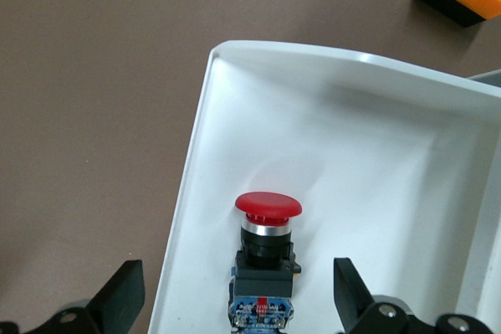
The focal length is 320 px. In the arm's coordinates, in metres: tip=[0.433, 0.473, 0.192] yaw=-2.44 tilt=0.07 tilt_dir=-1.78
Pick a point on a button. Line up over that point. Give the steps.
Button: at (265, 267)
Where the gripper would land: (238, 243)
Error right in the image ~ 0.015 m
Error up in the image ~ -0.010 m
Image right, in the arm's axes = (cos(yaw), sin(yaw)) = (cos(-2.44), sin(-2.44)) = (-0.764, -0.645)
Image up, in the arm's axes = (-sin(yaw), cos(yaw)) = (0.645, -0.764)
Move = error right * image right + error up * image up = 0.015 * (-0.764, -0.645) + (-0.010) * (0.645, -0.764) = (-0.018, -0.002) m
New position = tip + move = (0.433, 0.473) + (-0.018, -0.002) = (0.415, 0.471) m
Length of the move = sqrt((-0.018)**2 + (-0.002)**2) = 0.018 m
Lined up to begin with (within 0.02 m)? 0.018 < 0.02, so yes
